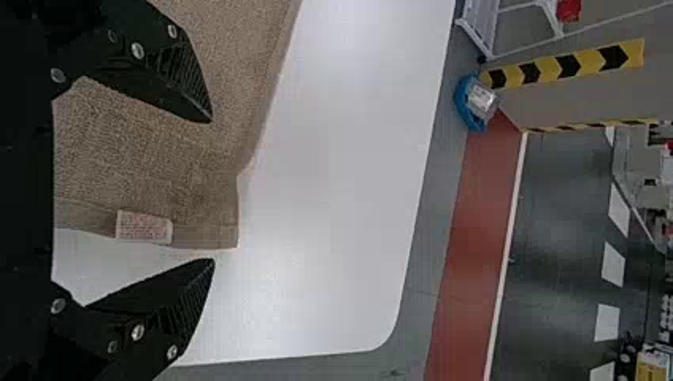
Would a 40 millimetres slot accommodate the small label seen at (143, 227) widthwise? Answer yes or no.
Yes.
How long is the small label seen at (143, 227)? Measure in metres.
~0.032 metres.
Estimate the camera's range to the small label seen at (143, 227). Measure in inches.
~7.9 inches.
